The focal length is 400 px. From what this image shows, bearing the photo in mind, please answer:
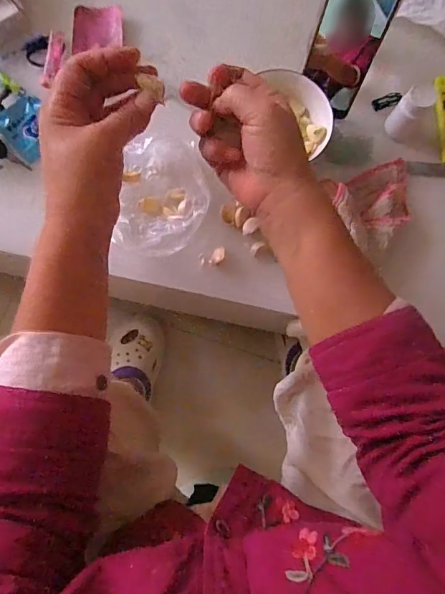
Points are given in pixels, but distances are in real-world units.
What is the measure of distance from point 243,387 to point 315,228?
1.802ft

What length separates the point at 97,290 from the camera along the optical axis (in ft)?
1.105

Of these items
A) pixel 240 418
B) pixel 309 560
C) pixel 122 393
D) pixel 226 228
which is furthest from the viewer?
pixel 240 418

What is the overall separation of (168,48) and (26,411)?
1.786ft

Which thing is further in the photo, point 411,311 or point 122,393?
point 122,393

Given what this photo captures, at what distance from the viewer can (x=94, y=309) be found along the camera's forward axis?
1.103 ft

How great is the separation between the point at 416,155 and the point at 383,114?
7.8cm

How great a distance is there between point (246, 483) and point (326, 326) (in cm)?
16.6

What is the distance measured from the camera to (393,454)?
0.299m

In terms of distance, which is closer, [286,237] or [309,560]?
[309,560]

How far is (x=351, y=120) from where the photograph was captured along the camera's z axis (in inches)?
23.02

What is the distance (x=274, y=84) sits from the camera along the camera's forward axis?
51.6 cm

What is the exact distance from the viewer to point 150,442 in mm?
465

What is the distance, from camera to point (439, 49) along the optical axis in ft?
1.968

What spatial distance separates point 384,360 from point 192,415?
0.573m

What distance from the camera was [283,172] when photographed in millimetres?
317

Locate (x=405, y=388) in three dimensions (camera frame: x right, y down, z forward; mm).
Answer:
(135, 68, 296)

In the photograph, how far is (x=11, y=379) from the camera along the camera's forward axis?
292 millimetres

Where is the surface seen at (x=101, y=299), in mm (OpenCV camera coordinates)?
(-103, 2, 341)

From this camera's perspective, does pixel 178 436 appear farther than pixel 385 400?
Yes

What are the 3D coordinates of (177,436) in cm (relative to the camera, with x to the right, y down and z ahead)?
(-9.2, 28.3, 80.2)

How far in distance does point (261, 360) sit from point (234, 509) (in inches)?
18.82

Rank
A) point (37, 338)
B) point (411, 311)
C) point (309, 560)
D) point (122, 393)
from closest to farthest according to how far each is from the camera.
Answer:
point (309, 560), point (37, 338), point (411, 311), point (122, 393)
